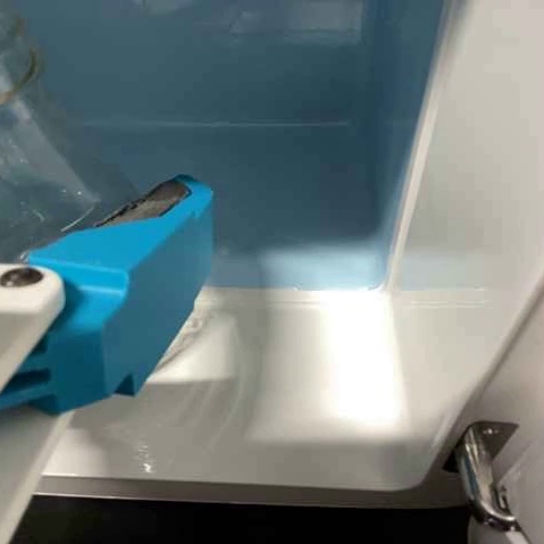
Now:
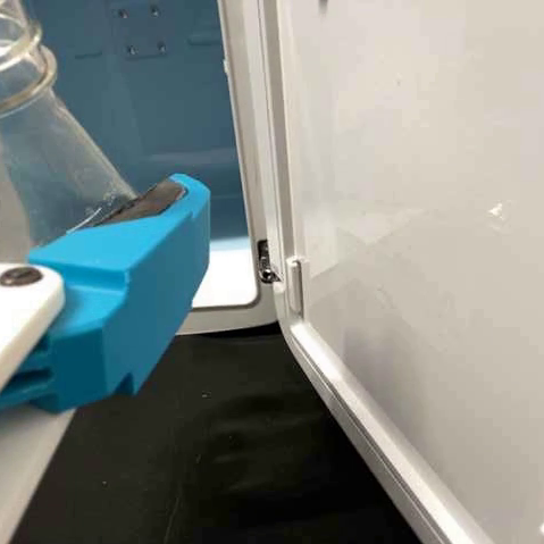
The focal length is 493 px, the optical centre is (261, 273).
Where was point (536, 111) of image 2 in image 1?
out of view
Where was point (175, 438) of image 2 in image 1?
out of view
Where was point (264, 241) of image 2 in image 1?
[496, 421]
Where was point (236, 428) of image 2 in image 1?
out of view
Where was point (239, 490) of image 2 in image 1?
out of view
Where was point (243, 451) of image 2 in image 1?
out of view
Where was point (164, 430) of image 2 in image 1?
out of view
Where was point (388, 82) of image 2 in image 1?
out of view
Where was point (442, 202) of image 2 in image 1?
out of view
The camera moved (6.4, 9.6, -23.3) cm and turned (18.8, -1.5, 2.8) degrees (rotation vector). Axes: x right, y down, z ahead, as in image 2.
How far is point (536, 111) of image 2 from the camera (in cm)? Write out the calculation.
Match in image 1: out of view, so can't triangulate
Depth ≈ 11.2 cm
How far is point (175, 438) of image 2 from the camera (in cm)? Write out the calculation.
Match in image 1: out of view, so can't triangulate
Depth ≈ 29.9 cm
